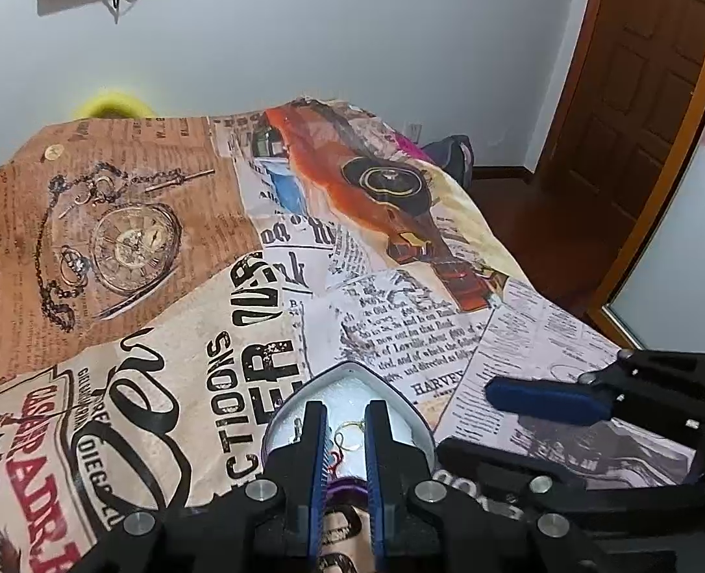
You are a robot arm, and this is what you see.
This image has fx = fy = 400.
Question: So is the spot at (519,477) further from the camera than 200 millimetres, would you say?
A) Yes
B) No
Answer: B)

Question: How far apart are the spot at (57,204) and the spot at (519,477) in real space, point to point?
A) 257 millimetres
B) 559 millimetres
Answer: B)

Question: quick q: the spot at (357,478) under 100 millimetres from the cam?
A) Yes
B) No
Answer: B)

Question: What's the range from the camera to the spot at (629,450)?
A) 237 millimetres
B) 155 millimetres
Answer: A)

Question: distance from camera to the spot at (650,290)?
A) 1962 millimetres
B) 3766 millimetres
C) 1022 millimetres
D) 533 millimetres
Answer: C)

Question: The spot at (41,140) — depth?
A) 262 millimetres
B) 795 millimetres
C) 456 millimetres
Answer: C)

